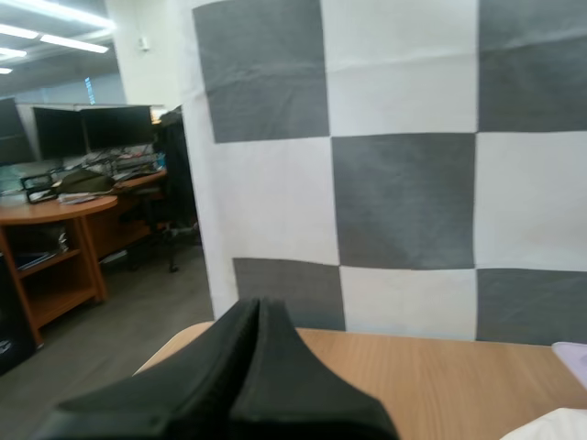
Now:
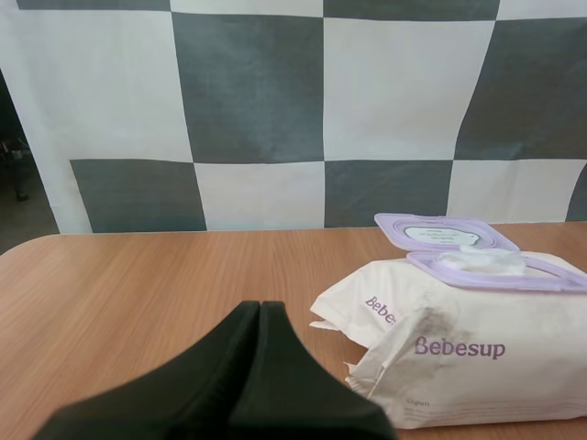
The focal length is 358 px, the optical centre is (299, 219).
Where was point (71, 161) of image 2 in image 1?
[234, 259]
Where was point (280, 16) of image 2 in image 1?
[431, 134]
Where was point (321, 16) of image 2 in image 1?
[474, 131]
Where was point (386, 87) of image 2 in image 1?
[550, 195]
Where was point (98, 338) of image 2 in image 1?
hidden
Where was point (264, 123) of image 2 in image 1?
[411, 230]
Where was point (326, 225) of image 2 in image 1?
[478, 338]
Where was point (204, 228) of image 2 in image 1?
[344, 329]
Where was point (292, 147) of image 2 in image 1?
[439, 253]
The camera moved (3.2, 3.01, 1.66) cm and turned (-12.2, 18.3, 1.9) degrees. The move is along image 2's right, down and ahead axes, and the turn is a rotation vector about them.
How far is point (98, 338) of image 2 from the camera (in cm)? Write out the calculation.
In image 1: hidden, so can't triangulate
Depth by eye ≈ 30.6 cm
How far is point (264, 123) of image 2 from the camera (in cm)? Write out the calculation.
In image 1: (411, 230)
Lens distortion: small
Corrected for the turn = (411, 230) rotated by (12.2, -18.3, -1.9) degrees = (293, 152)
Parallax in x = 293 - 264 = 29 px
Pixels from centre = 293 - 299 = -6 px
Depth = (focal length * move right - pixels from centre * move ahead) / parallax = (358 * 3.2 - (-6) * 1.66) / 29 = (1145.6 - (-9.96)) / 29 = 1155.56 / 29 = 39.8 cm
